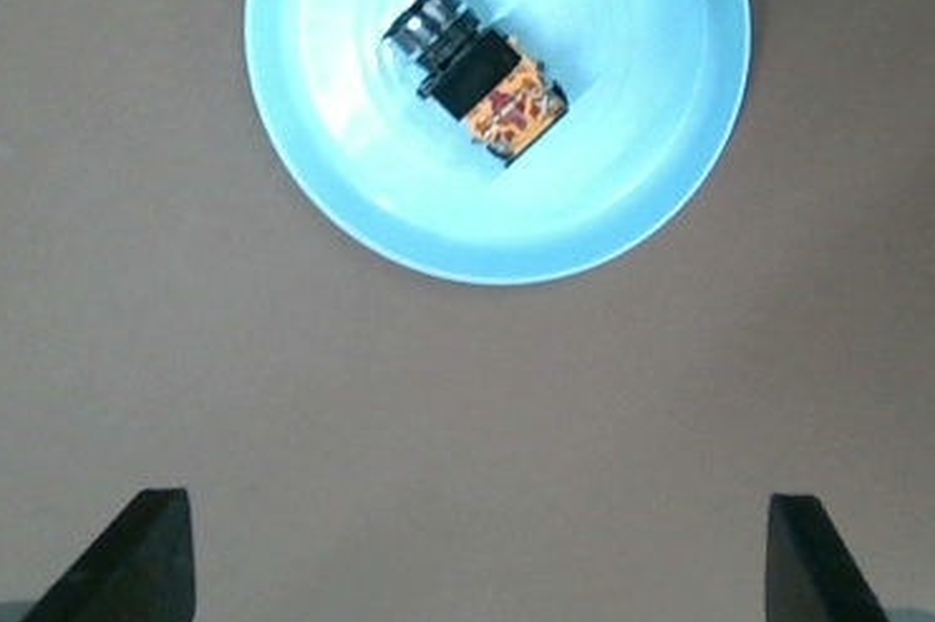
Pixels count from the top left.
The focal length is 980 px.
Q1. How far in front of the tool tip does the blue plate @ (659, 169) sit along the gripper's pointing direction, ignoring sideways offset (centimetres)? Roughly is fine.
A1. About 22cm.

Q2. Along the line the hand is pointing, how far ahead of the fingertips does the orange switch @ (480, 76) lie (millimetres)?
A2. About 189mm.

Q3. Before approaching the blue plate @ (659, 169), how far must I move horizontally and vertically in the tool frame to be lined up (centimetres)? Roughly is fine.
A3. 6cm to the right; 5cm up.

